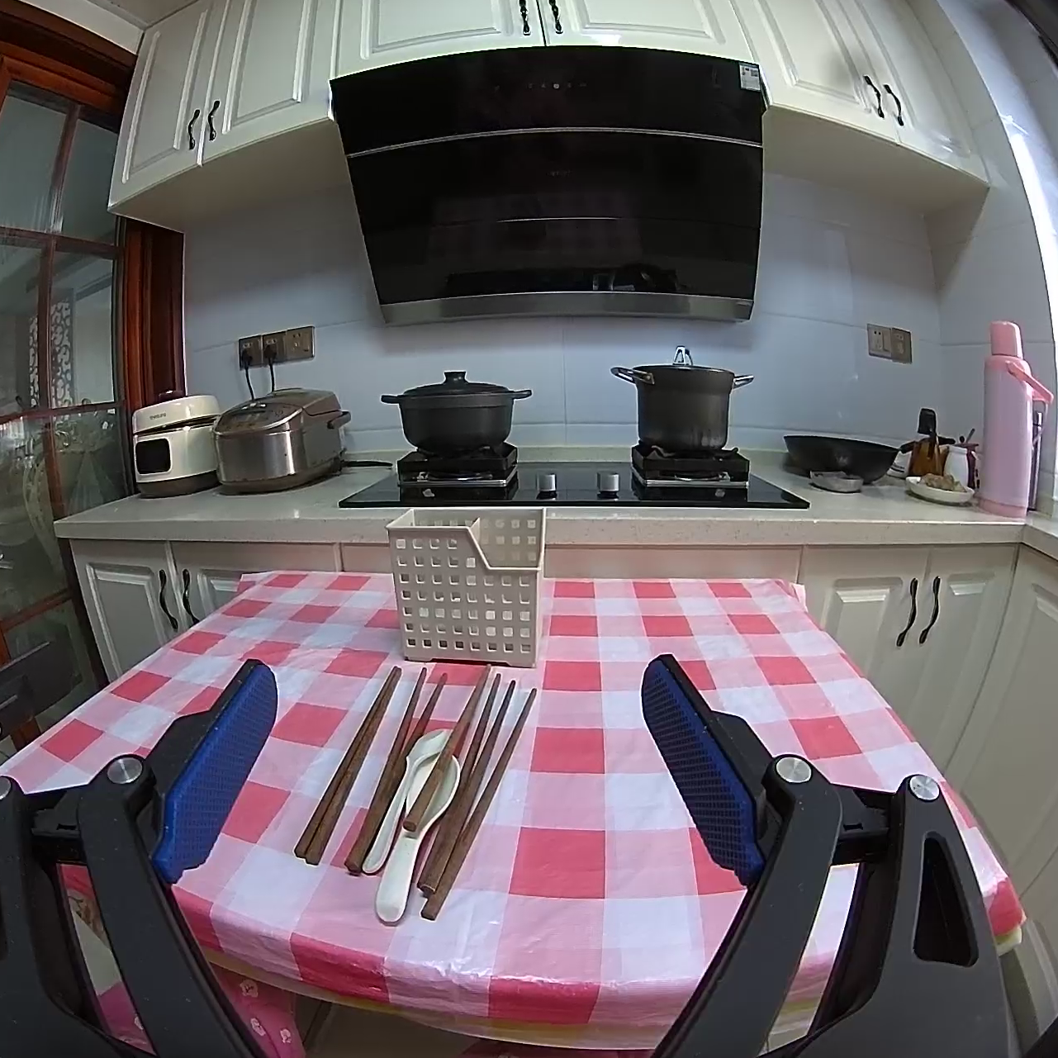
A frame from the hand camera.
How wide is the white slotted utensil basket, so I know how far to open the claw in millimetres? Around 141 mm.
Depth of the rice cooker from the viewer in millimetres? Around 1077 mm.
What depth does the camera see the white slotted utensil basket at in millimetres? Around 481 mm.
